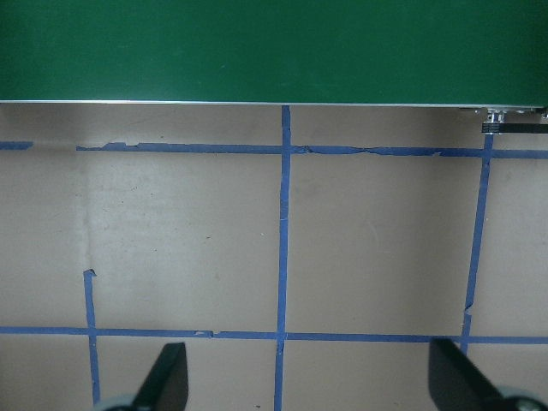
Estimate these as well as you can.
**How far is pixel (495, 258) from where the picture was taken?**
about 49.6 cm

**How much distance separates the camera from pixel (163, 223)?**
about 49.2 cm

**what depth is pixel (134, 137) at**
about 47.3 cm

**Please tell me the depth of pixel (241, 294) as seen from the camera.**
about 50.8 cm

